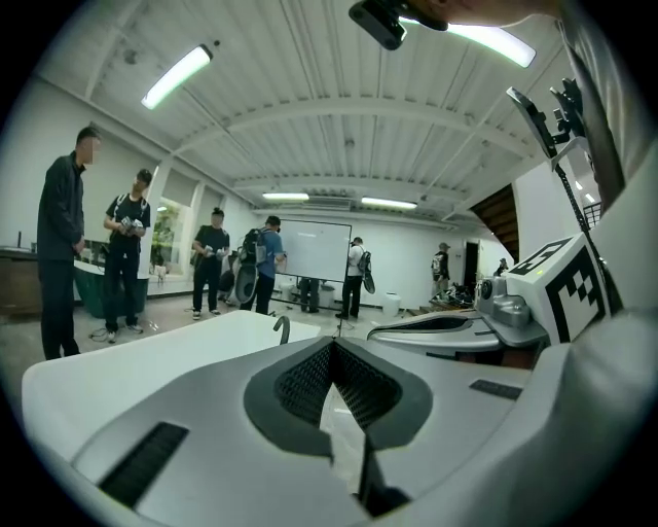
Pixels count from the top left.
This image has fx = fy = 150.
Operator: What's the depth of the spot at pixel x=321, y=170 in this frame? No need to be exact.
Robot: 2.7 meters.
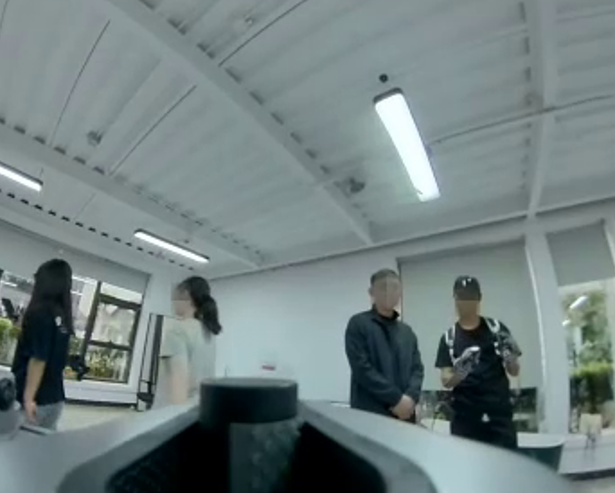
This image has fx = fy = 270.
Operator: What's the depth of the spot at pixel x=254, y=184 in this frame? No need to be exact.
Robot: 2.7 meters.
